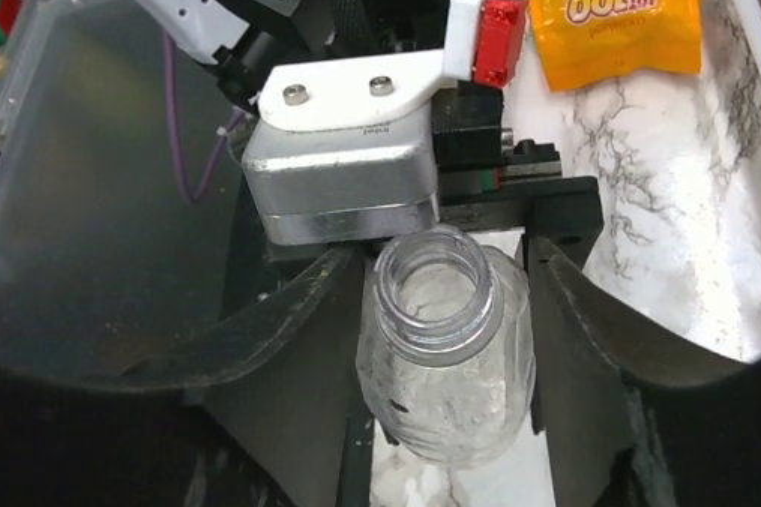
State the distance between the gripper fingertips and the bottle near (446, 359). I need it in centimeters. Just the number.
2.9
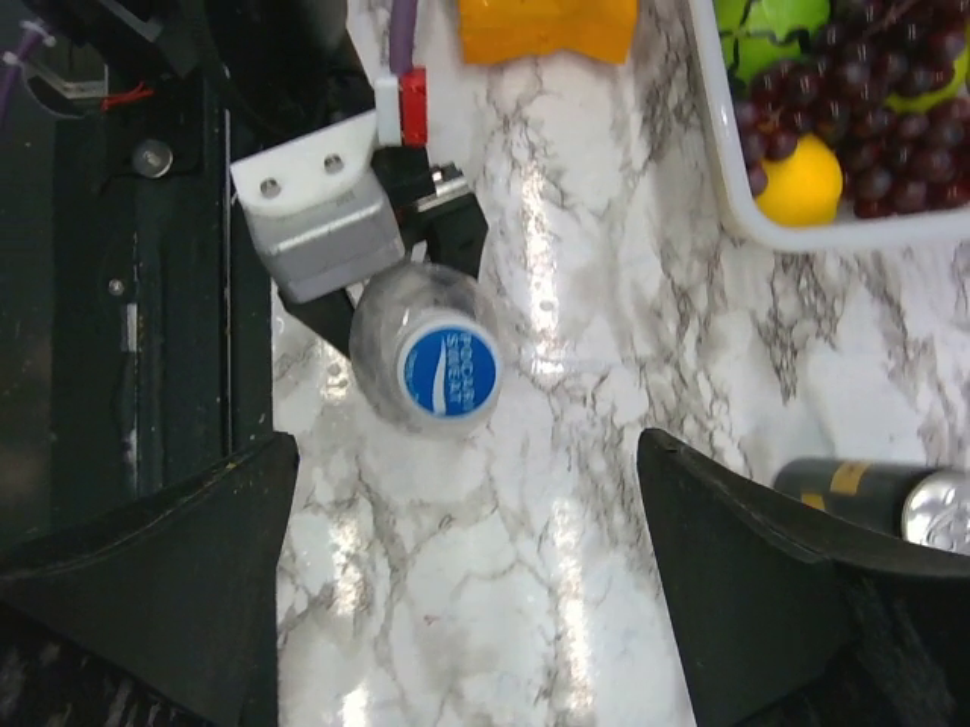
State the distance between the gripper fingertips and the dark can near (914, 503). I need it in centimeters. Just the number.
25.6
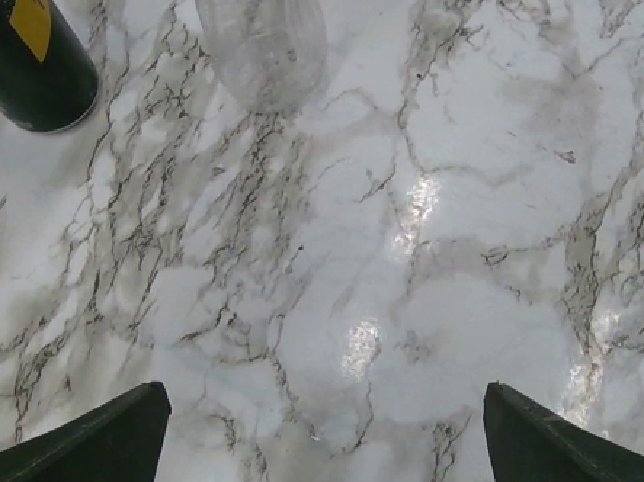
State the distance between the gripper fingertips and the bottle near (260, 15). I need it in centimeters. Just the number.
27.4
